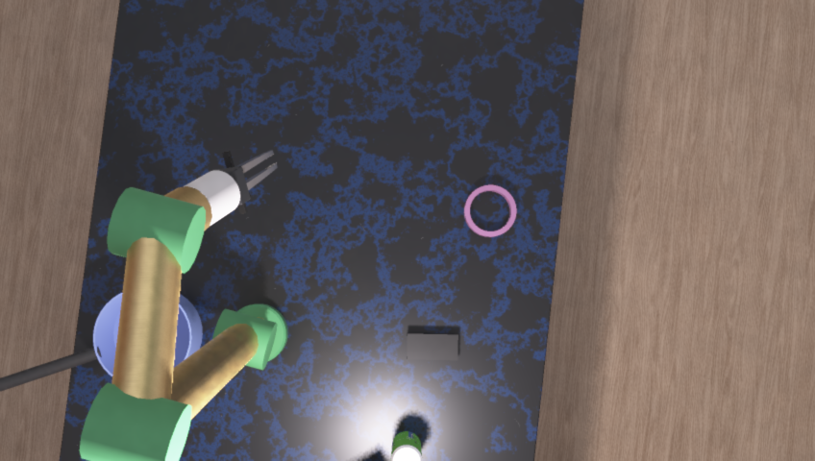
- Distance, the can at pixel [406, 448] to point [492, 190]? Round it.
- Around 0.5 metres
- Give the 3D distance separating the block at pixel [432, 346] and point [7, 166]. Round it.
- Around 1.3 metres
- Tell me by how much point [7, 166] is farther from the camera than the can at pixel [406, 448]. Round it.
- Around 0.8 metres
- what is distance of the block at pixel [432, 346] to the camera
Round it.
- Around 1.6 metres
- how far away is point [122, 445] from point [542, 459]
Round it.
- Around 1.5 metres
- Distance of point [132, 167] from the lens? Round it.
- Around 1.6 metres
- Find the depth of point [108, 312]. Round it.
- Around 1.6 metres
